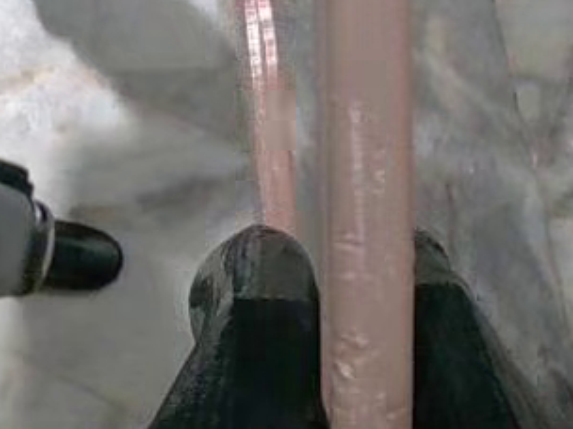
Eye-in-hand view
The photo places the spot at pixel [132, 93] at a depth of 75.6 centimeters.
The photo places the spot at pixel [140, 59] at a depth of 75.7 centimeters.
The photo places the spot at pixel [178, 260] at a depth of 76.0 centimeters.
